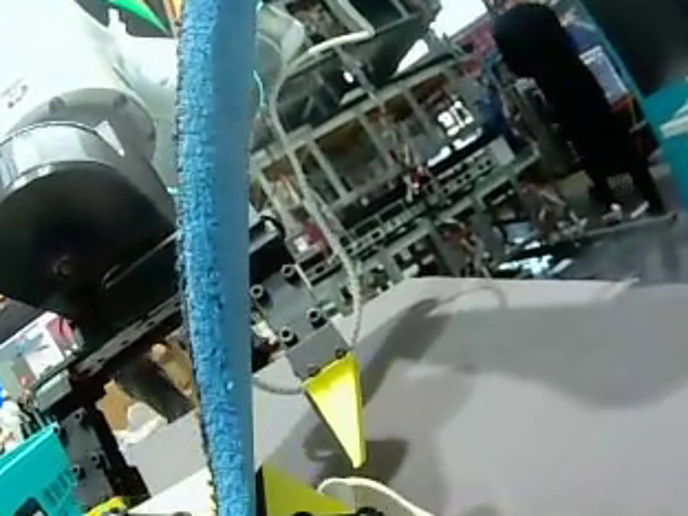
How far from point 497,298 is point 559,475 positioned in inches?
13.27

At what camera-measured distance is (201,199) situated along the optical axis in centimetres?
6.3

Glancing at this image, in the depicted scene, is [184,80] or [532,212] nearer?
[184,80]

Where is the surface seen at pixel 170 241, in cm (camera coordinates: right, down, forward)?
(-6.9, -0.7, 17.9)

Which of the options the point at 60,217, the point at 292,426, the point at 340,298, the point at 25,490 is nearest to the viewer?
the point at 60,217

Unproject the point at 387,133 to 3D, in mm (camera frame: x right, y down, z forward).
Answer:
(241, -661, 2427)

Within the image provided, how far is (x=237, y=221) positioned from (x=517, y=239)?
10.207 feet

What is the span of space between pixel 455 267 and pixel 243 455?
8.318 ft

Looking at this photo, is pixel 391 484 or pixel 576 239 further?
pixel 576 239

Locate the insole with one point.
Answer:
(219,212)

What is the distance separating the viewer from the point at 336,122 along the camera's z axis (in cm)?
231.8

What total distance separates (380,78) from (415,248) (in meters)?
0.967

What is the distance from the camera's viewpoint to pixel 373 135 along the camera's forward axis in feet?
7.881

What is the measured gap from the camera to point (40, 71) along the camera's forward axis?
7.63 inches

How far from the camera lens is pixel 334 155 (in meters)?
2.452

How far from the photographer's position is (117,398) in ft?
8.632

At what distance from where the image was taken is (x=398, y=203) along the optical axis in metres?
2.495

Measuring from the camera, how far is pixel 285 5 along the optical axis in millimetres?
2323
